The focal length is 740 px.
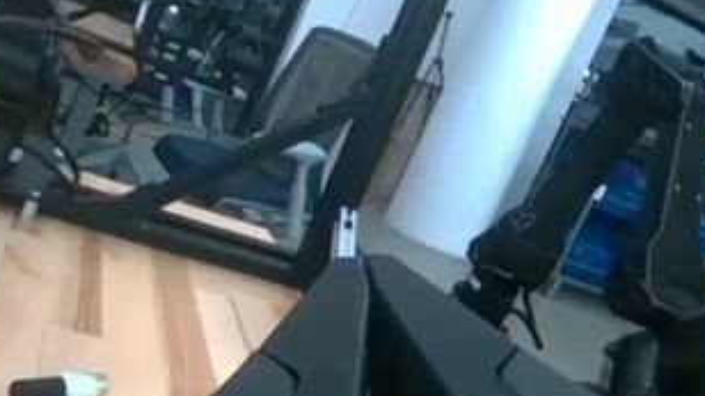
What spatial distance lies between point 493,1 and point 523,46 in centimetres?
28.2

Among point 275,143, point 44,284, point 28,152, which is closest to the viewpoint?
point 44,284

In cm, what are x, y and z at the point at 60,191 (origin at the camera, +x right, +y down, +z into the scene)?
(-29.7, -0.7, 73.6)

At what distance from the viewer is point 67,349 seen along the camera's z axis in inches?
20.62

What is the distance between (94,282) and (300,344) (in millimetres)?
604

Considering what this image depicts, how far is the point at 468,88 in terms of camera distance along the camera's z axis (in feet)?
12.725

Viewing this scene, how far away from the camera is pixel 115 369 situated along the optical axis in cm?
52.6

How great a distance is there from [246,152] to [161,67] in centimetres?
202.5

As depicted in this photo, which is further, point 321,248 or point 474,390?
point 321,248

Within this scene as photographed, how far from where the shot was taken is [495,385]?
6.9 cm

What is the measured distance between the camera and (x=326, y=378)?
6.9 centimetres

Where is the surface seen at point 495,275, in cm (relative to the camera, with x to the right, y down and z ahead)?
(17.2, 9.3, 92.2)

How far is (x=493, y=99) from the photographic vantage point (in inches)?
152.50

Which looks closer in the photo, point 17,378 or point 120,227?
point 17,378

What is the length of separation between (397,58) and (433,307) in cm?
71.3

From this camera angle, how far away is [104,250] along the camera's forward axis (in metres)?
0.708

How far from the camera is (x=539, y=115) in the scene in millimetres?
3958

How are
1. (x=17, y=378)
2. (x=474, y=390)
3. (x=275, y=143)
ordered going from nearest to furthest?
(x=474, y=390) → (x=17, y=378) → (x=275, y=143)

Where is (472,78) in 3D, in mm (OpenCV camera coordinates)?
(617, -623, 3874)

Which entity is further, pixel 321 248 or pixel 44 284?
pixel 321 248

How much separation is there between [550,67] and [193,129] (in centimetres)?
196.5

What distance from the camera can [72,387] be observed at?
462 millimetres

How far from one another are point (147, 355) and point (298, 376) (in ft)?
1.733
